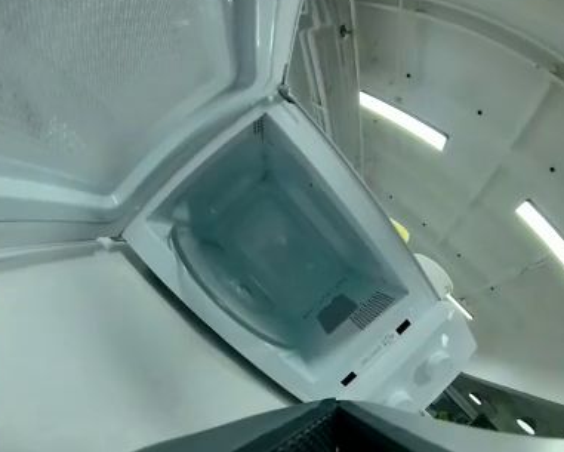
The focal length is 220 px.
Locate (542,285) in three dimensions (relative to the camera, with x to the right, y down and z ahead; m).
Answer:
(3.615, 0.588, 1.756)

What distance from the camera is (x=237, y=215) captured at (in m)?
0.488

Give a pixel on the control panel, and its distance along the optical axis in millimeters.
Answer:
[438, 347], 205 millimeters

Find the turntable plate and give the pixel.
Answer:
[250,291]

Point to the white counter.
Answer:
(86, 368)

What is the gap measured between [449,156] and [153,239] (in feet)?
11.252

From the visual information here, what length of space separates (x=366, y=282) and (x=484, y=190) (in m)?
3.228

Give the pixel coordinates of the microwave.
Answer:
(373, 353)

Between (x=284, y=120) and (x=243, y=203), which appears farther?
(x=243, y=203)

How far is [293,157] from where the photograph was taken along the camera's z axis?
0.279 metres

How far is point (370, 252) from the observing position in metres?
0.274

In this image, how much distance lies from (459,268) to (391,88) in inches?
132.57

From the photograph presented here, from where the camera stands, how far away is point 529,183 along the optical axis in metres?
1.646

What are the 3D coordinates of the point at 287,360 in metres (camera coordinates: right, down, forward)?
(0.001, 0.156, 0.233)

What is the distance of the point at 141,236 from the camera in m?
0.232

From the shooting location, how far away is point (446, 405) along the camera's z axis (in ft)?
8.451

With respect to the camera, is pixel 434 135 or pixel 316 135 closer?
pixel 316 135

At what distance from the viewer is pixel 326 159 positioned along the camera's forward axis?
247 millimetres

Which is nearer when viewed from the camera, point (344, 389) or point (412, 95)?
point (344, 389)

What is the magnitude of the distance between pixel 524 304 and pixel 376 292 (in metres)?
4.293

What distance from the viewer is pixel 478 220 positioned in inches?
101.84
